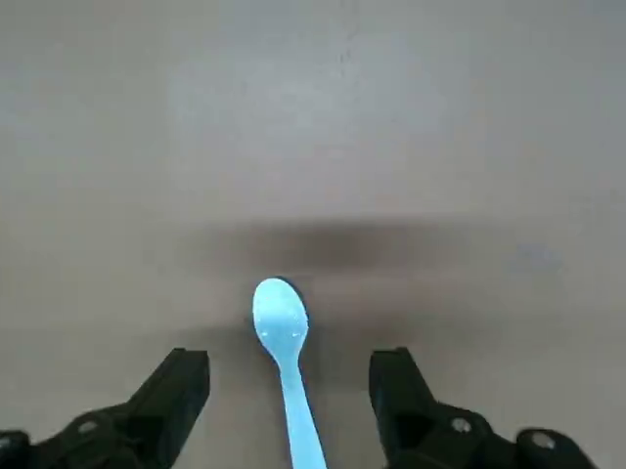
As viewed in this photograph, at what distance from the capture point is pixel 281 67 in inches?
8.18

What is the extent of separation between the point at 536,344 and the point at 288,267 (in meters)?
0.160

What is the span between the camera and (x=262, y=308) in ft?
0.750

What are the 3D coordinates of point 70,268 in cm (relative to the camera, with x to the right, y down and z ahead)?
(-15.3, 1.8, 23.4)

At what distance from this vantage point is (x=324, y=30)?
8.01 inches

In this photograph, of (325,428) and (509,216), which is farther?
(325,428)

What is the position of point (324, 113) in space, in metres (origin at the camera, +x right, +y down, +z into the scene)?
(0.005, -0.070, 0.211)

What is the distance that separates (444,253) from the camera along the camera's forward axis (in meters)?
0.223

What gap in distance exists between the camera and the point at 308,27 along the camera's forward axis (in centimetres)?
20.4

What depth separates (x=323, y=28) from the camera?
0.667ft

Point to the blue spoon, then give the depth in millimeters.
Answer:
(280, 322), 228 millimeters

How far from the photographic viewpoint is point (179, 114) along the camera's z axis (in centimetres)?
21.4

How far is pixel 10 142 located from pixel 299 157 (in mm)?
171

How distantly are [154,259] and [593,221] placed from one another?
0.260 m

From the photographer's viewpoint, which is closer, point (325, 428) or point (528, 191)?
point (528, 191)

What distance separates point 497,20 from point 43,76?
0.253 meters

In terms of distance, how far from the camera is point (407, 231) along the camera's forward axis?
221 millimetres
